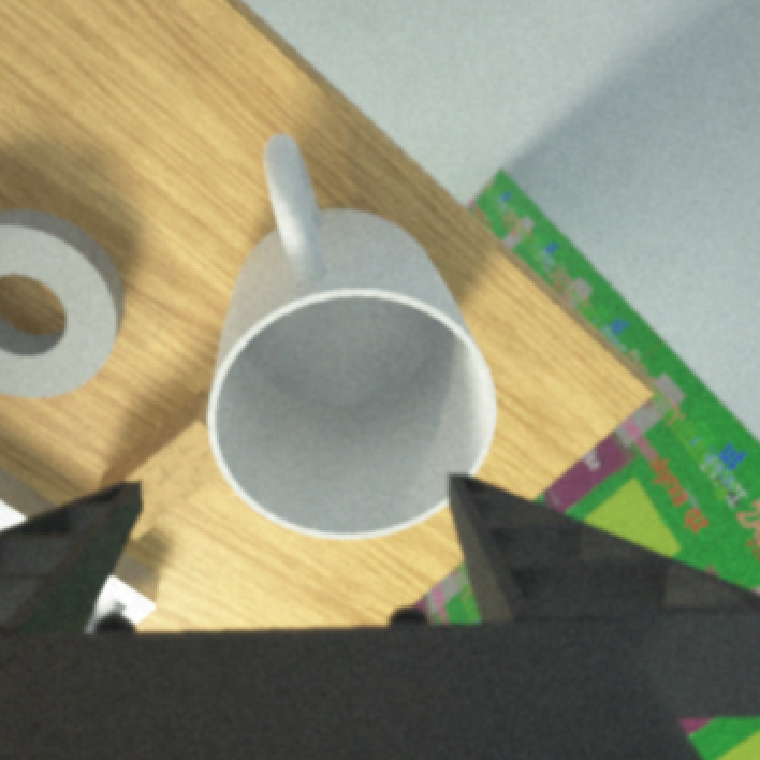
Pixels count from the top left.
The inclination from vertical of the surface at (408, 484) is 0 degrees.
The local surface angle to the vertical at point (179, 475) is 90 degrees.
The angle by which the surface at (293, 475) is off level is 89 degrees.
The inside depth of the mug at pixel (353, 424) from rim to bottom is 8.3cm.
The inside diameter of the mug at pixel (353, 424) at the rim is 8.3cm.
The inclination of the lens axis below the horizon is 62 degrees.
